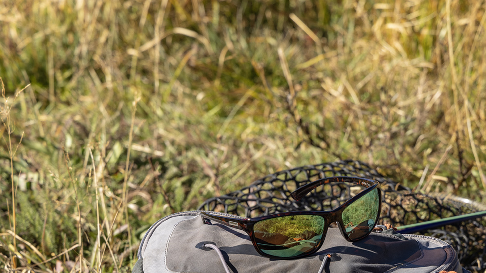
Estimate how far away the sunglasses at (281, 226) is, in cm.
169.7
